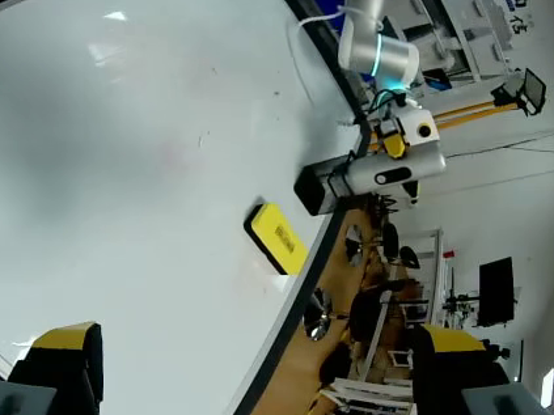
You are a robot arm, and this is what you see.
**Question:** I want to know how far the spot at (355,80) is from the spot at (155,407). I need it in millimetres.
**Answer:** It comes to 2145 mm.

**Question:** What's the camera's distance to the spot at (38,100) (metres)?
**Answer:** Estimated at 0.18 m.

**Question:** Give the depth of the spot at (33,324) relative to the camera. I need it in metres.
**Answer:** I'd estimate 0.15 m.

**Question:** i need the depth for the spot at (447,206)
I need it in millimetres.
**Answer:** Its depth is about 2672 mm.

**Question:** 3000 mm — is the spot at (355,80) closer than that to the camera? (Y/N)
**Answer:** Y.

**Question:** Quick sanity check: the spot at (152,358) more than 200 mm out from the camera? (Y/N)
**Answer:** Y.

